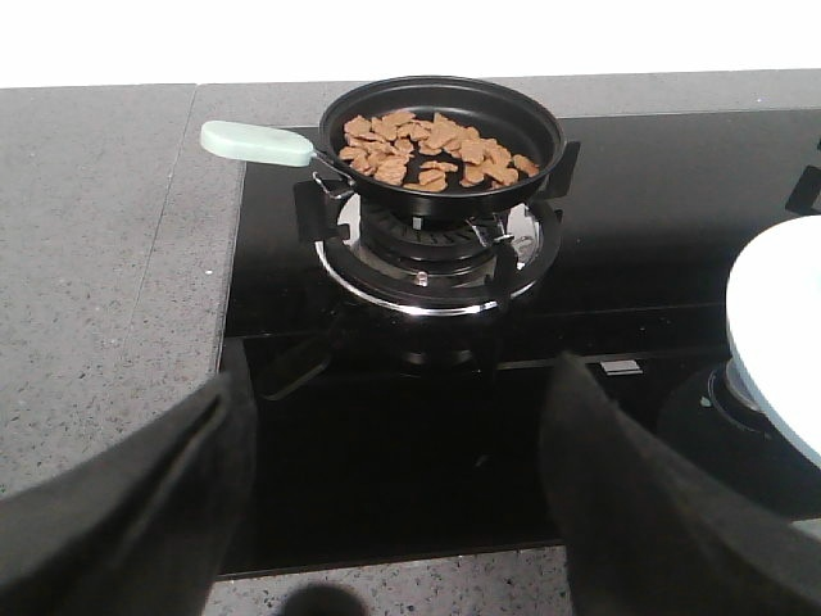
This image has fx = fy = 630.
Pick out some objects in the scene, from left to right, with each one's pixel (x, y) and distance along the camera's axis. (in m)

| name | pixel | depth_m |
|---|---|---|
| brown cereal piece | [349, 153] | 0.421 |
| brown cereal piece | [358, 126] | 0.449 |
| brown cereal piece | [361, 163] | 0.412 |
| brown cereal piece | [380, 127] | 0.455 |
| black gas stove | [386, 433] | 0.348 |
| brown cereal piece | [393, 170] | 0.410 |
| brown cereal piece | [400, 117] | 0.470 |
| brown cereal piece | [403, 144] | 0.437 |
| brown cereal piece | [418, 132] | 0.446 |
| brown cereal piece | [425, 177] | 0.406 |
| brown cereal piece | [447, 167] | 0.414 |
| brown cereal piece | [472, 150] | 0.428 |
| brown cereal piece | [472, 175] | 0.407 |
| brown cereal piece | [507, 176] | 0.411 |
| black frying pan | [518, 122] | 0.455 |
| brown cereal piece | [522, 163] | 0.427 |
| white plate | [774, 290] | 0.326 |

